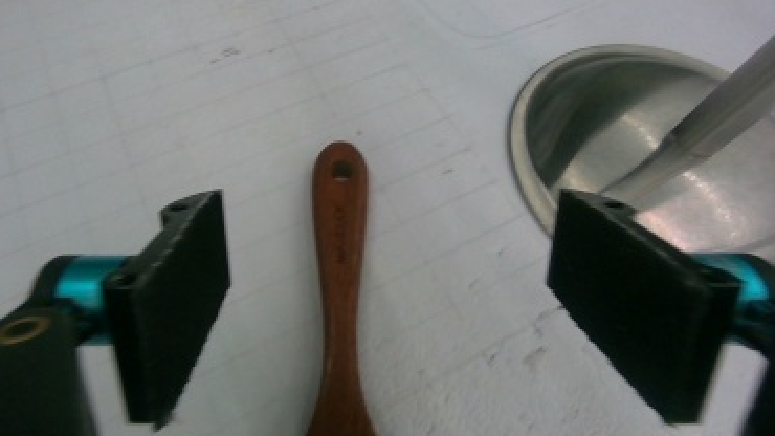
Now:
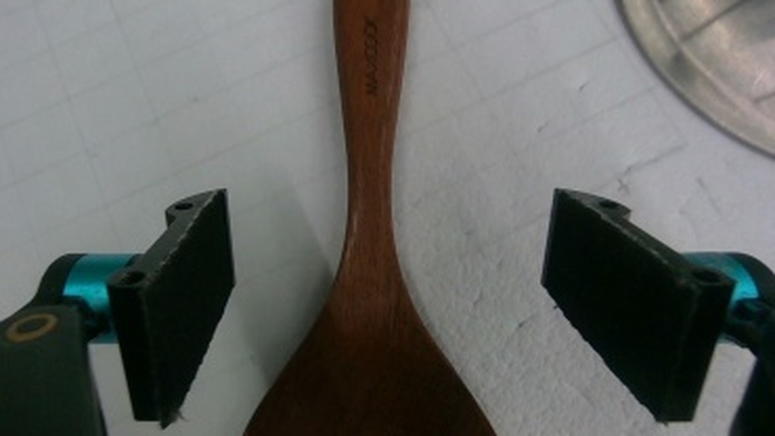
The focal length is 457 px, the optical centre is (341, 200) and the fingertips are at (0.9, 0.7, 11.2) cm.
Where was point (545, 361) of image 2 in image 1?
out of view
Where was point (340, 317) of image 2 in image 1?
out of view
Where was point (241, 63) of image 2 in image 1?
[240, 235]
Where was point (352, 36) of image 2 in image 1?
[326, 219]
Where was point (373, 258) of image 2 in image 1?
[344, 394]
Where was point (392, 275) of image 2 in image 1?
[359, 409]
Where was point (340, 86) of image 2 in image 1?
[317, 254]
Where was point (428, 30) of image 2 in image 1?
[383, 209]
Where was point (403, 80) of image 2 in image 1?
[364, 249]
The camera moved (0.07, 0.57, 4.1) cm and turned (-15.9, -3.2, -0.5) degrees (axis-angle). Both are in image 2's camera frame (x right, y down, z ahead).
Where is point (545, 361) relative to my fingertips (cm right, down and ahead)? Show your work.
Match in image 1: out of view, so can't triangulate
Depth ≈ 12.5 cm
Right of the camera = (x - centre x) * depth / focal length = (545 - 341) * 12.5 / 457 = 5.6 cm
Down from the camera = (y - centre y) * depth / focal length = (361 - 200) * 12.5 / 457 = 4.4 cm
Offset = (right, down, depth) - fingertips = (5.6, 4.4, 12.5) - (0.9, 0.7, 11.2) = (4.7, 3.7, 1.3) cm
Between the fingers? no
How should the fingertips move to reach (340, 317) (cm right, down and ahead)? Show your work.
Match in image 1: out of view, so can't triangulate
Depth ≈ 11.6 cm
Right of the camera = (x - centre x) * depth / focal length = (340 - 341) * 11.6 / 457 = 0.0 cm
Down from the camera = (y - centre y) * depth / focal length = (317 - 200) * 11.6 / 457 = 3.0 cm
Offset = (right, down, depth) - fingertips = (0.0, 3.0, 11.6) - (0.9, 0.7, 11.2) = (-0.9, 2.3, 0.4) cm
Between the fingers? no
